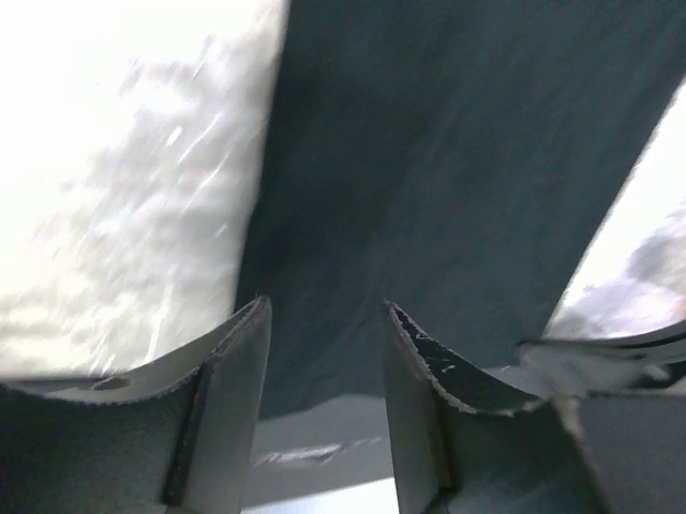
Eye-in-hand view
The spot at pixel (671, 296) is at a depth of 16 inches.
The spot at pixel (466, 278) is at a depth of 10 inches.
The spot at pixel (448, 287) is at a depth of 10 inches.
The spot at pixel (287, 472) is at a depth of 11 inches.
